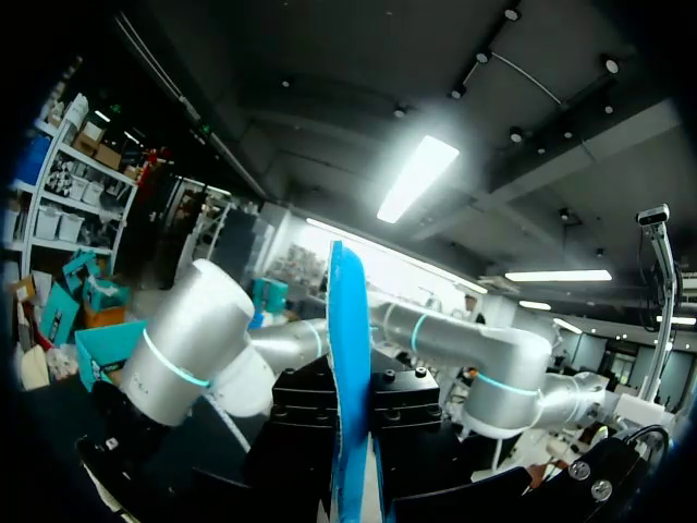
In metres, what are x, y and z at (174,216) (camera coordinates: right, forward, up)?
(-3.400, 3.286, 0.972)

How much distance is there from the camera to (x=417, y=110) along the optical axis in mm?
1945

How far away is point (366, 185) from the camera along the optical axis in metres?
3.899

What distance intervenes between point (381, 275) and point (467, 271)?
2038 mm

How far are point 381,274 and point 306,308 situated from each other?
2.984 metres

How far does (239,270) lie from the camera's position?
5.644 ft

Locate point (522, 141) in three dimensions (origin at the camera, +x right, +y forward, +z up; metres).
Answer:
(1.620, 1.537, 1.228)

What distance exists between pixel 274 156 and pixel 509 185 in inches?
163.19

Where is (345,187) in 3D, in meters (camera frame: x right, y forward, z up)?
(-0.181, 4.329, 1.562)

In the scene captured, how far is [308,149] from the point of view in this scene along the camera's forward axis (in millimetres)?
3478

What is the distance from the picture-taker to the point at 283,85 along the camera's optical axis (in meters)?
2.155

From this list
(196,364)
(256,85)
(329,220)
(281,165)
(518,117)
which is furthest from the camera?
(329,220)

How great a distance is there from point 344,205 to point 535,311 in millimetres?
5865

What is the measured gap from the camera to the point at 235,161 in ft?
11.853

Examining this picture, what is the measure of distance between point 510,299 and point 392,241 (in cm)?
350.8

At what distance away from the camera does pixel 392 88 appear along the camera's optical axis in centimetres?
179.2

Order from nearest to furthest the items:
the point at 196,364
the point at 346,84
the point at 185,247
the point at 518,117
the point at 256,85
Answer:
the point at 196,364 < the point at 518,117 < the point at 346,84 < the point at 256,85 < the point at 185,247

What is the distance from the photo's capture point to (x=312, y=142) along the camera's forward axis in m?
3.244

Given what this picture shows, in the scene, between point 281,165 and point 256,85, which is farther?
point 281,165

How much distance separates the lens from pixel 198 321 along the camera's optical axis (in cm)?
16.8

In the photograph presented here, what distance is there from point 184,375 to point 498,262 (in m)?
5.281

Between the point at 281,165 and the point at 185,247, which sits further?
the point at 281,165

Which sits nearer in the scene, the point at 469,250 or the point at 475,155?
the point at 475,155
